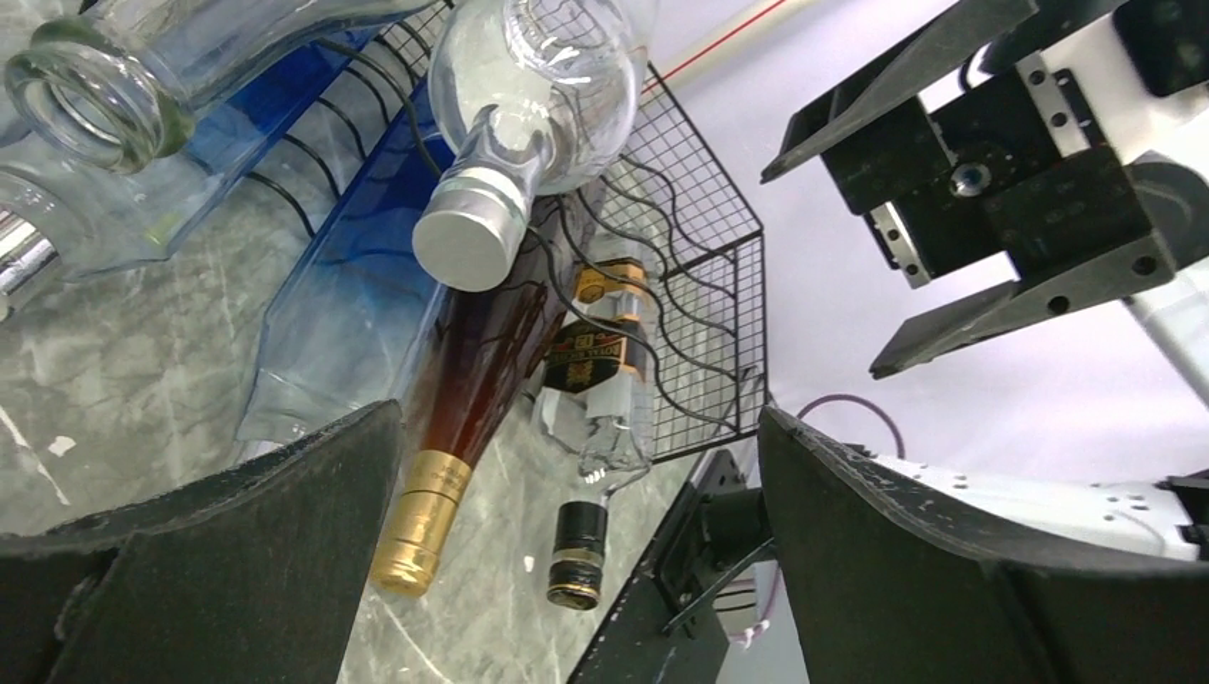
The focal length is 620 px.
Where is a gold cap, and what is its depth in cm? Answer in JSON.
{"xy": [409, 547], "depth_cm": 27.4}
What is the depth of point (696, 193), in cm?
69.9
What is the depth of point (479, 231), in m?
0.192
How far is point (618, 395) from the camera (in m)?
0.378
